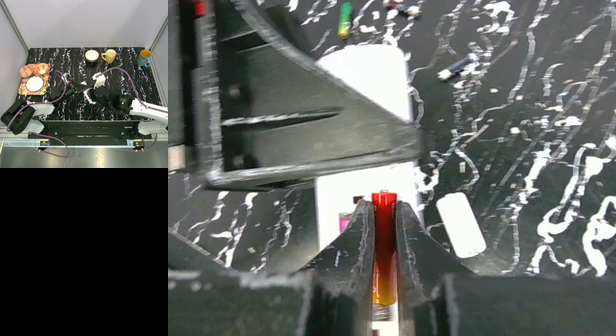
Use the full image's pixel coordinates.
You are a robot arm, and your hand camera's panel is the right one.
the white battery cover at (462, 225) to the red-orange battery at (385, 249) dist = 24 cm
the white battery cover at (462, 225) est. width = 3 cm
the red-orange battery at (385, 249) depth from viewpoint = 14 cm
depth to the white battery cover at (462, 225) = 36 cm
